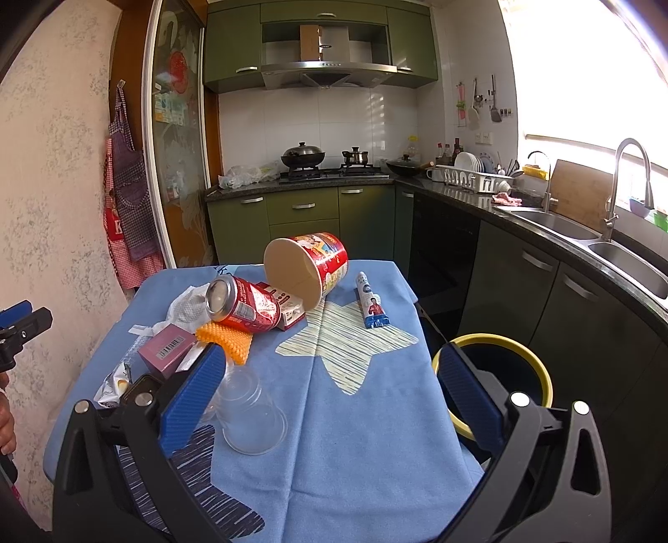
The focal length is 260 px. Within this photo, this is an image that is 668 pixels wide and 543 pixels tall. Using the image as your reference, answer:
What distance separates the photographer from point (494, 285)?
0.817 metres

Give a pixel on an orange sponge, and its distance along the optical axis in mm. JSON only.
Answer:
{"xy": [227, 339], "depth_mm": 278}

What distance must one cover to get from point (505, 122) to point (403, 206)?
2.909 ft

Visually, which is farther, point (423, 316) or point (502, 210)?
point (423, 316)

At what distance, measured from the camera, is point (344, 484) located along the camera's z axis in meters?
0.185

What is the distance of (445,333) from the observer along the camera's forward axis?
1230 mm

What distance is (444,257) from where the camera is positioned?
1.174 meters

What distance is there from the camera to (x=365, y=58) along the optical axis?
1583 millimetres

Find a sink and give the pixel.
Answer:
(554, 217)

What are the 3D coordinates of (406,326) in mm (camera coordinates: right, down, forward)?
(121, 86, 401)

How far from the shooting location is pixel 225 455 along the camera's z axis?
210 millimetres

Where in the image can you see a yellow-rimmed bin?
[497,375]

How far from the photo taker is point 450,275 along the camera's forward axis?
113.7 centimetres

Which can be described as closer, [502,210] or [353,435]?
[353,435]

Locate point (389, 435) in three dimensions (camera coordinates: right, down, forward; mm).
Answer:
(63, 175, 234)

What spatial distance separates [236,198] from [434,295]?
132.4cm

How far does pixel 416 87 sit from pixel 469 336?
2.236 meters

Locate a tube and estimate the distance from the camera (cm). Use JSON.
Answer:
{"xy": [372, 300], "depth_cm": 43.3}

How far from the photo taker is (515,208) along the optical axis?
85.6cm

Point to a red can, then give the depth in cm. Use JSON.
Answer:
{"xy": [245, 305], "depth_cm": 31.8}

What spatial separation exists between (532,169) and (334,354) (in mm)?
1388

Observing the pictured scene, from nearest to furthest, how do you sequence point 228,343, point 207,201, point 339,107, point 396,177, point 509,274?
point 228,343 < point 509,274 < point 207,201 < point 396,177 < point 339,107

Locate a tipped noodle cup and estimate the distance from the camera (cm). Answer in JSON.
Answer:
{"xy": [307, 267], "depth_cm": 40.1}
